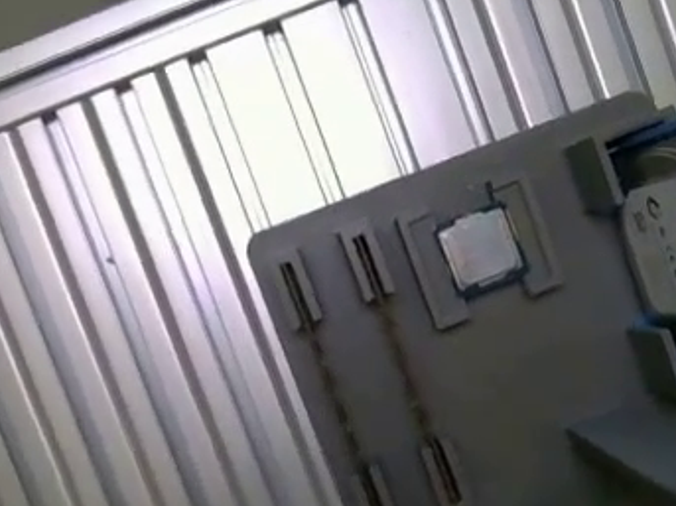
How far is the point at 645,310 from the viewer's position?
1.265 feet

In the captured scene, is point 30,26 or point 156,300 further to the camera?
point 30,26

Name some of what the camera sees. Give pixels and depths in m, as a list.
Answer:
- ribbed aluminium table (101, 347): 0.384 m

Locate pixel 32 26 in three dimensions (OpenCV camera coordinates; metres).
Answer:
(-0.458, -0.339, 1.171)

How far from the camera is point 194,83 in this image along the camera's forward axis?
1.276 feet

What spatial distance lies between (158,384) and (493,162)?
0.20 metres

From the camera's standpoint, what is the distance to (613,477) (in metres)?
0.39

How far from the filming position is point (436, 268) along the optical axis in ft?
1.24

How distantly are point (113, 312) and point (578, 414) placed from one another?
0.24 metres

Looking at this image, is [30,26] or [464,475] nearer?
[464,475]

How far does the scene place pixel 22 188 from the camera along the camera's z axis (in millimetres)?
383

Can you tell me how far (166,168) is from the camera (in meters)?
0.39

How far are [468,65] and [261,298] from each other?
0.15m

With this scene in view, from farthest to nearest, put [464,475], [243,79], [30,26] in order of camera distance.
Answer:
[30,26] > [243,79] > [464,475]

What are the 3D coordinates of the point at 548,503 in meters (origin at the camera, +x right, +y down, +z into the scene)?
(0.105, 0.124, 0.384)

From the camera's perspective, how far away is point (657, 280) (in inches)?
14.31

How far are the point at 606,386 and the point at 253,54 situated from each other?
9.35 inches

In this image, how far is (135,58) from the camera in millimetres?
387
